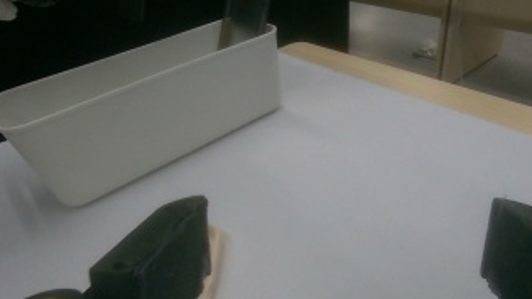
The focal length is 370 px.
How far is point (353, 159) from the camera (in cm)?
36.7
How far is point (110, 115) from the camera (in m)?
0.322
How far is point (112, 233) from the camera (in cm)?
31.9
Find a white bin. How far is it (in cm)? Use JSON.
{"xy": [107, 119], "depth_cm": 32.1}
